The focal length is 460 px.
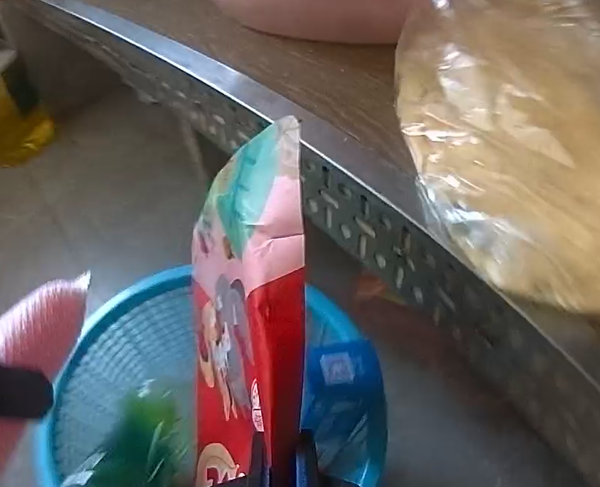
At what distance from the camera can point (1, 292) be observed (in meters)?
0.626

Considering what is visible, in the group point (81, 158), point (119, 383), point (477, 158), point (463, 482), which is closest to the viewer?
point (477, 158)

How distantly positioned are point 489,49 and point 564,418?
0.549 feet

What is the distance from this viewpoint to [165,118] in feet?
2.821

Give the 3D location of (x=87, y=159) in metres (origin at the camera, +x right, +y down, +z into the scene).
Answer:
(-0.402, -0.177, 0.808)

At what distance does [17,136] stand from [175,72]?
2.320 feet

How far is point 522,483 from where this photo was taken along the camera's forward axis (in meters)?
0.420

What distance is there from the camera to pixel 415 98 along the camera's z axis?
0.215 m

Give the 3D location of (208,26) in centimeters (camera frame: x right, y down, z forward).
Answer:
(-7.4, -18.5, 34.7)

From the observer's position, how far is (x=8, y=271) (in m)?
0.651

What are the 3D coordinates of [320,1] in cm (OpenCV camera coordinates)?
(1.3, -14.8, 24.8)

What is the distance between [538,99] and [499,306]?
0.091 m

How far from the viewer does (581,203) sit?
0.549 ft

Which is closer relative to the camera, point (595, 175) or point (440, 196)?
point (595, 175)

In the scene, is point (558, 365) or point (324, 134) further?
point (324, 134)

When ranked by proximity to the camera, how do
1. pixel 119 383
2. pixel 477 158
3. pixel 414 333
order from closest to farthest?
pixel 477 158, pixel 119 383, pixel 414 333

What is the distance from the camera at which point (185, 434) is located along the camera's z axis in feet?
1.002

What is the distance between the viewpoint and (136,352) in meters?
0.374

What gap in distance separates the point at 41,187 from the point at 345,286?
0.605 meters

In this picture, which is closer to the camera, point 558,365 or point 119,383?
point 558,365

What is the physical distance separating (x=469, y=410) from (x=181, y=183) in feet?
1.820

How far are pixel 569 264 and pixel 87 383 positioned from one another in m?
0.350

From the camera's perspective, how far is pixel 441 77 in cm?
19.6
